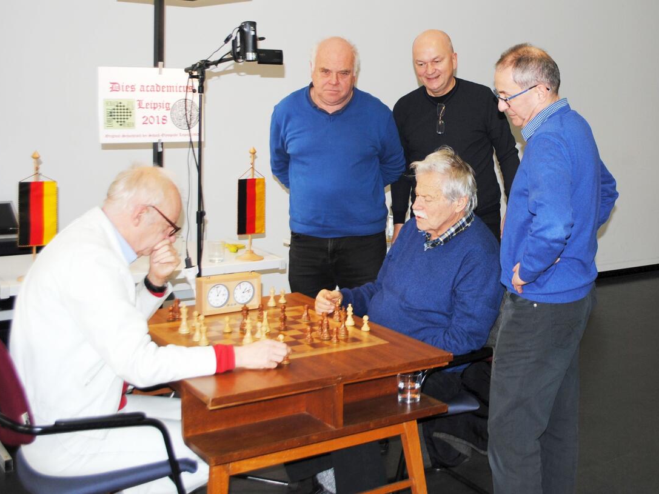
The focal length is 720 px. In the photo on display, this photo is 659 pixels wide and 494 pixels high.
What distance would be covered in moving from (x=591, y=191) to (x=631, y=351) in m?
2.94

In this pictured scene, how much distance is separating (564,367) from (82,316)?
4.73 feet

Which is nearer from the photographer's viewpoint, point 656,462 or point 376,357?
point 376,357

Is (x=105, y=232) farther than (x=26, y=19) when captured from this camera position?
No

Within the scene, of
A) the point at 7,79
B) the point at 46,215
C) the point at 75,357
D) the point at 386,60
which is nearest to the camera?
the point at 75,357

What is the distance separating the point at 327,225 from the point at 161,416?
4.73 ft

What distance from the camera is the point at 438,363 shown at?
7.03ft

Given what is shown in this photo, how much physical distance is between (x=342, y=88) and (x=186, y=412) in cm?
184

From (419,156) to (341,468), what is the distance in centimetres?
170

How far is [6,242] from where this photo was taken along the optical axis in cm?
357

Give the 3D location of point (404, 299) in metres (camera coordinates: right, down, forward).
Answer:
(0.27, 0.19, 2.59)

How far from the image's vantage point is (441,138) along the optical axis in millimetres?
3427

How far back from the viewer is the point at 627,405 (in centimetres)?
382

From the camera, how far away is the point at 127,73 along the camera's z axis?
312cm

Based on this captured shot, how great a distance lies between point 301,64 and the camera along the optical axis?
4859 millimetres

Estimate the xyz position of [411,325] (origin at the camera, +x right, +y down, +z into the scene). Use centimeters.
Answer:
(29, 28, 256)

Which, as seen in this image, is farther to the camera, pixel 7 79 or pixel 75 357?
pixel 7 79

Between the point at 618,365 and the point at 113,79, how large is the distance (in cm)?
336

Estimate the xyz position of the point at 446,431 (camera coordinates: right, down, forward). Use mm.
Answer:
(430, 680, 2649)

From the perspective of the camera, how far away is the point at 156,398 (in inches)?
91.7

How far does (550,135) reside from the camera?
212 cm

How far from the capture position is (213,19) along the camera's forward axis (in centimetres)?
451

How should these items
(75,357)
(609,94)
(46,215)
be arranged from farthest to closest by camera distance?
1. (609,94)
2. (46,215)
3. (75,357)
